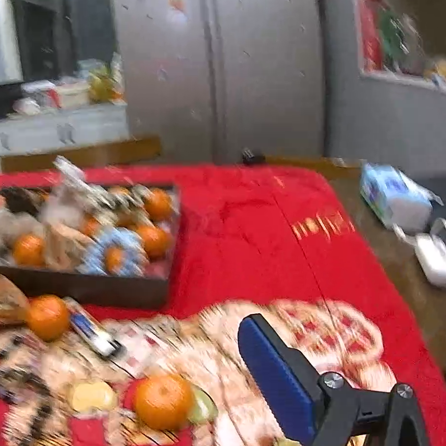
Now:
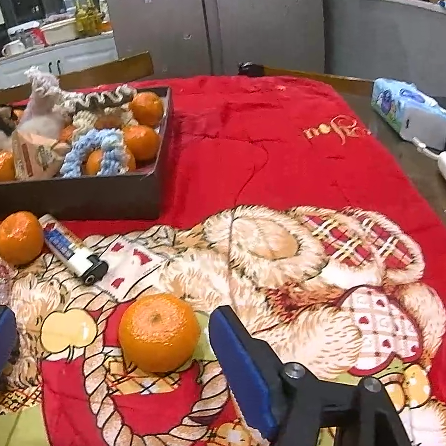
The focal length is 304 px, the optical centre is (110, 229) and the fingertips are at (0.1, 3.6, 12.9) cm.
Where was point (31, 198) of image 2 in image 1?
[58, 284]
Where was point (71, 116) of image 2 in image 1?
[94, 210]
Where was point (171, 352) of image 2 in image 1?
[174, 415]
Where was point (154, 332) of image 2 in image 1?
[163, 400]
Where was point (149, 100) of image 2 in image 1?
[162, 200]
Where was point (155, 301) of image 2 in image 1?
[163, 379]
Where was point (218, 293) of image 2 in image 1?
[209, 373]
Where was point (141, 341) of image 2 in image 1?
[152, 407]
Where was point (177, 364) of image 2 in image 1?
[177, 424]
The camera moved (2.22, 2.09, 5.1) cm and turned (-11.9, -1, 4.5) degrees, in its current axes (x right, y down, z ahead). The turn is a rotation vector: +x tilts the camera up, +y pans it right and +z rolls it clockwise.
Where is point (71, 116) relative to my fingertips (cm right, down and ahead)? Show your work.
Same point in image 1: (94, 210)
Lens distortion: too large to triangulate
Depth by eye ~ 29.5 cm
Right of the camera ~ -4.0 cm
Down from the camera ~ -11.6 cm
Offset = (right, down, depth) - fingertips = (-4.0, -11.6, 29.5) - (0.1, 3.6, 12.9) = (-4.1, -15.2, 16.6) cm
Would the fingertips close on that exact spot? no
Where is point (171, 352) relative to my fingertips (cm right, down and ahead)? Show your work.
Same point in image 1: (174, 415)
Lens distortion: too large to triangulate
Depth by eye ~ 12.3 cm
Right of the camera ~ 2.7 cm
Down from the camera ~ 5.4 cm
Offset = (right, down, depth) - fingertips = (2.7, 5.4, 12.3) - (0.1, 3.6, 12.9) = (2.6, 1.8, -0.6) cm
Would the fingertips close on that exact spot? maybe
